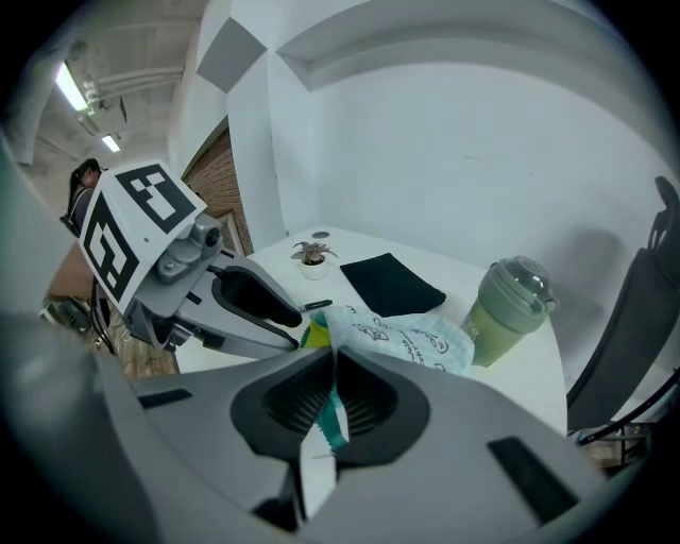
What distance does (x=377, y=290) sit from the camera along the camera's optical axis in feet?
1.023

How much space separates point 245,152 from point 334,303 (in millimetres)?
745

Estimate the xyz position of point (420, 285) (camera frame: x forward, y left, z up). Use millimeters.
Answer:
(314, -170, -36)

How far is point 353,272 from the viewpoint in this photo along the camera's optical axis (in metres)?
0.367

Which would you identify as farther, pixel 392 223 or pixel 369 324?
pixel 392 223

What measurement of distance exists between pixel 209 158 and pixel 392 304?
6.906 ft

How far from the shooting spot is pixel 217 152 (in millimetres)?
1078

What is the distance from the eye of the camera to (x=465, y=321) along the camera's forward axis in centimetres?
17.9

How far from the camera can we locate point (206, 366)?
0.180 metres

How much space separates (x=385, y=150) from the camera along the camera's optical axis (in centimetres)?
43.6

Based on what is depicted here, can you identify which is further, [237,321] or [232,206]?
[232,206]

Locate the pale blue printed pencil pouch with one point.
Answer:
(409, 338)

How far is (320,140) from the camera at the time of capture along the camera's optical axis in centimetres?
54.0

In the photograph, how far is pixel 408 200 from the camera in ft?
1.561

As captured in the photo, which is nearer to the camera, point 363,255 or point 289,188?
point 363,255

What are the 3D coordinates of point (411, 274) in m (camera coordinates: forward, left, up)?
(0.347, -0.165, -0.015)

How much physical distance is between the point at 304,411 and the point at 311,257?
0.270 m

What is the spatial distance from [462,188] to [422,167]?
0.133 m
